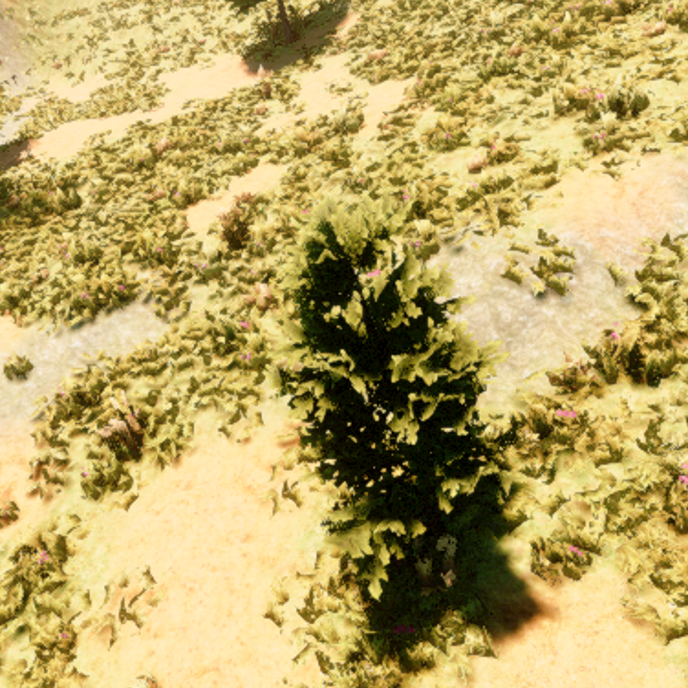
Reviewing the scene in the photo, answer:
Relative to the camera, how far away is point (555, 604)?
5141 mm

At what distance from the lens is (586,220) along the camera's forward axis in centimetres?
721

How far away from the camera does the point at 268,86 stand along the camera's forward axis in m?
14.7

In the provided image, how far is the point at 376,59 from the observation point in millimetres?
13926

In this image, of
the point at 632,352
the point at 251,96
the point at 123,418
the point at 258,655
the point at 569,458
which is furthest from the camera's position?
the point at 251,96

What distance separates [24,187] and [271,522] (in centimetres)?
1085

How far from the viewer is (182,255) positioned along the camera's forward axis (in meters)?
10.1

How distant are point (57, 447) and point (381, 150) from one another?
7.15 metres

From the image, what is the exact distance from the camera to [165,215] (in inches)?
441

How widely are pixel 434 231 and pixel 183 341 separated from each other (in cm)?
406

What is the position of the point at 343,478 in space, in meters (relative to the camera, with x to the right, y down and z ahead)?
(-0.03, 1.21, 5.44)

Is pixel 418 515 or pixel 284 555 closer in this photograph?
pixel 418 515

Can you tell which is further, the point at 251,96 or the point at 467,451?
the point at 251,96

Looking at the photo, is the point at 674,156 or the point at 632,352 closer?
the point at 632,352

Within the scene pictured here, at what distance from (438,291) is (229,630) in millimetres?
3955

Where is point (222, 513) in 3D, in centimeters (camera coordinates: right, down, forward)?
(-146, 197, 690)

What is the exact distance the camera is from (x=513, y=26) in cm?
1216

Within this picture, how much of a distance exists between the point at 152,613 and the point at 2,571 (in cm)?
232

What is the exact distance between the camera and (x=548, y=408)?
6336mm

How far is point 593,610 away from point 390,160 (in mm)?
7180

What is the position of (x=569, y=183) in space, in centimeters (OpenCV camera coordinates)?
(290, -211, 777)

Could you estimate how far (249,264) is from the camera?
9565 millimetres

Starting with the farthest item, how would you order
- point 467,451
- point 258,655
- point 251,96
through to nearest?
point 251,96
point 258,655
point 467,451
